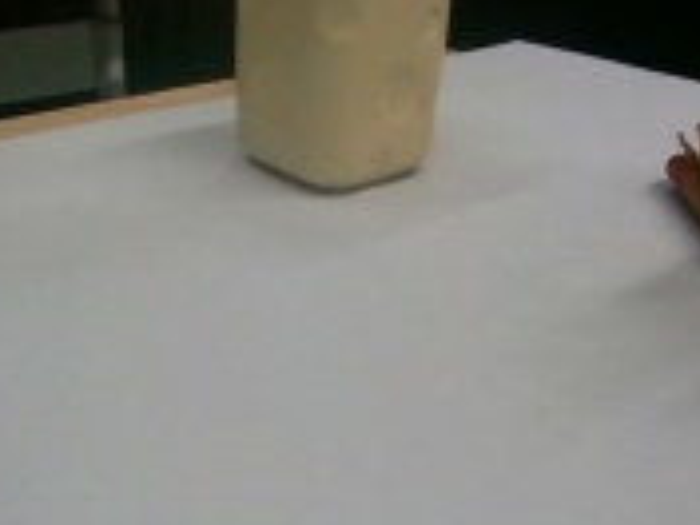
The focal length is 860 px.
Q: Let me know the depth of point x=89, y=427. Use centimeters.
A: I'd estimate 25 cm.
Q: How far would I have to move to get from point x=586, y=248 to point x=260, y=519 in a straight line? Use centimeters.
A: Around 22 cm, point to point.
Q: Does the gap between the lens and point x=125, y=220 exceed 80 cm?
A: no
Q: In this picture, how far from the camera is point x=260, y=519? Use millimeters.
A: 217 mm.
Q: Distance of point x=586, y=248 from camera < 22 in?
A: yes
